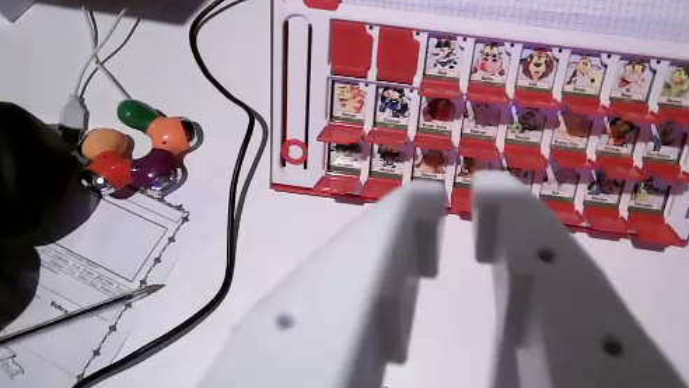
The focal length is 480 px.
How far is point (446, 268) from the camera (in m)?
0.344
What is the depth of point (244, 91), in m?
0.404
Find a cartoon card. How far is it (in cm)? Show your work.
Position in the image: (633, 81)
Opposite edges: (628, 99), (638, 60)
Span in the image = √((638 - 628)² + (99 - 60)²) = 40 px
Physical span ≈ 2.6 cm
Distance = focal length · physical span / span in the image = 480 · 2.6 / 40 = 31.2 cm
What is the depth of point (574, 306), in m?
0.067
